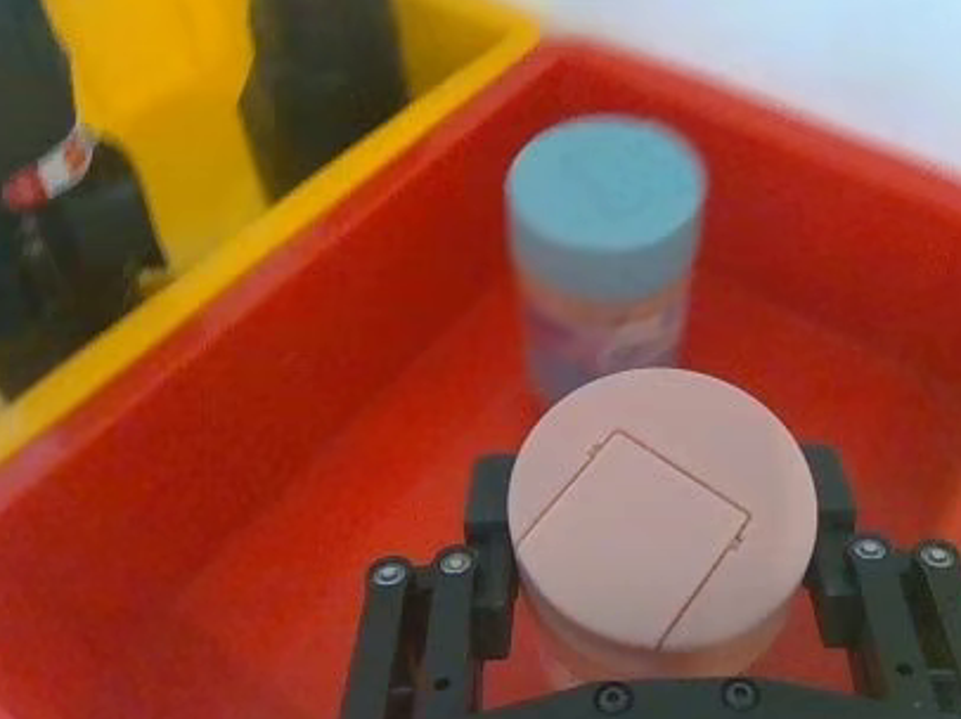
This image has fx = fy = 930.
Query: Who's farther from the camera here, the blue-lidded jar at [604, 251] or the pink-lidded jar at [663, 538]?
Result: blue-lidded jar
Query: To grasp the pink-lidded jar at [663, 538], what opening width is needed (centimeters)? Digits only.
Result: 5.1
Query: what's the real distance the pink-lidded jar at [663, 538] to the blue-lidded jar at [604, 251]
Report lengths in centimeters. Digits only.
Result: 8.5
